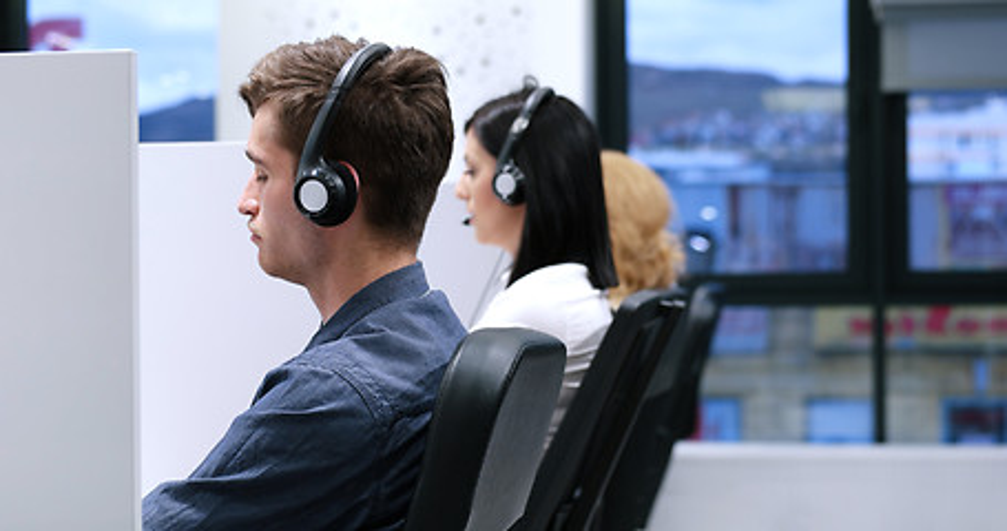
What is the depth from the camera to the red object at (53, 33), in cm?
606.2
